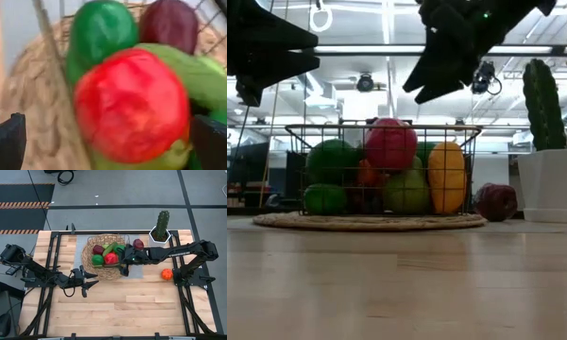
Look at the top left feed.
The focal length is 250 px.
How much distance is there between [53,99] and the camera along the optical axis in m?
0.295

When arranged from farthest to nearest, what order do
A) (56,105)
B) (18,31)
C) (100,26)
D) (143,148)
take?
(18,31) → (56,105) → (100,26) → (143,148)

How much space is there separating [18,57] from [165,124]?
0.797 feet

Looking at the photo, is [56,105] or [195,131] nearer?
[195,131]

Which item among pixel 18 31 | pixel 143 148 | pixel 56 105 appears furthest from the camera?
pixel 18 31

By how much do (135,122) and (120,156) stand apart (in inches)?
1.00

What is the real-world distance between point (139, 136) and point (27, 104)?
17.7 cm

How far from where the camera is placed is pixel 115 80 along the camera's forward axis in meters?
0.162

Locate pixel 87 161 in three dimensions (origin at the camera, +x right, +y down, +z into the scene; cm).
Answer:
(-2.9, 8.3, 26.8)

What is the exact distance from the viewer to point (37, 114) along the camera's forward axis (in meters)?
0.282

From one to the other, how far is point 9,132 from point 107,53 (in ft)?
0.464

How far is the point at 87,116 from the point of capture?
166mm

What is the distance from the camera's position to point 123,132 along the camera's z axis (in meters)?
0.153

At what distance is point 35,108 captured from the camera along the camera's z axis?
0.285 meters

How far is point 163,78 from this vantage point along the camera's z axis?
0.166 m

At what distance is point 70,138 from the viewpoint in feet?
0.908

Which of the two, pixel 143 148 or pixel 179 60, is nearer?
pixel 143 148

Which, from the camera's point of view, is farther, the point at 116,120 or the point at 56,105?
the point at 56,105

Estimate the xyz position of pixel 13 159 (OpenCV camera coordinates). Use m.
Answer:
(-0.036, 0.027, 0.086)

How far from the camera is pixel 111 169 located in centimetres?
21.6

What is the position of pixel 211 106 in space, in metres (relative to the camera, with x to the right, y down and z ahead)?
(0.080, 0.018, 0.213)

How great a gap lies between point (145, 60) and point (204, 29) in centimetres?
27.4
